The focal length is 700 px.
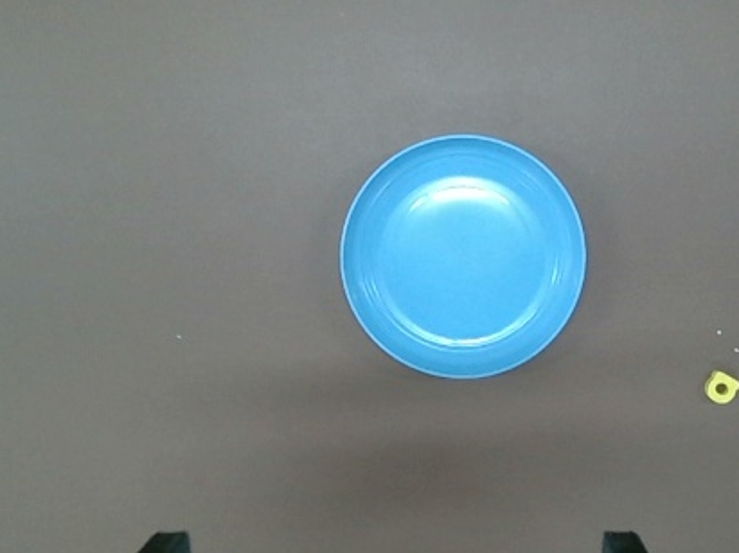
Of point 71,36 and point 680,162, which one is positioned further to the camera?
point 71,36

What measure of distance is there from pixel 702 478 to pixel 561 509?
0.411ft

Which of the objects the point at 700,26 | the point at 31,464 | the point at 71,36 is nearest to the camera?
the point at 700,26

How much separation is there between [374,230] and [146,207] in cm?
19.5

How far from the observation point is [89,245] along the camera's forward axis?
0.616 metres

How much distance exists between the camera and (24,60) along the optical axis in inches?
23.88

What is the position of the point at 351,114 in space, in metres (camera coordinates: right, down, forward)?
(-0.014, -0.134, 0.581)

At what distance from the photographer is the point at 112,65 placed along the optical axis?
599 millimetres

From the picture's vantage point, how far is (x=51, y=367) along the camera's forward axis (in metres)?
0.631

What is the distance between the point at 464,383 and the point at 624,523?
0.189 metres

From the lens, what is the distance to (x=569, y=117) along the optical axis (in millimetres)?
561

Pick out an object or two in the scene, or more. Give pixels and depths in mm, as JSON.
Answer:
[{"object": "blue plate", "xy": [464, 255], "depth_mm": 574}]

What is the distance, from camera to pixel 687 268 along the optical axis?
56.1 centimetres

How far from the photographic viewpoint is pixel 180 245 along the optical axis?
0.608 m

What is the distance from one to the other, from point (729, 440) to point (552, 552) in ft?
0.598

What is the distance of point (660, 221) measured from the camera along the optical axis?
560 millimetres

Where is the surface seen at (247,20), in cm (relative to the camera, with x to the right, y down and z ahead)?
(-9.8, -20.9, 58.3)
